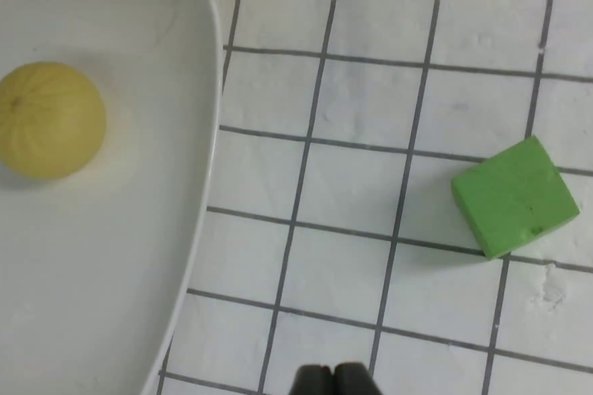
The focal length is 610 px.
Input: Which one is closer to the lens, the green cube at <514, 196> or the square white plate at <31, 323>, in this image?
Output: The green cube.
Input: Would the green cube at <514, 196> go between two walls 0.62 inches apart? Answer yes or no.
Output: No.
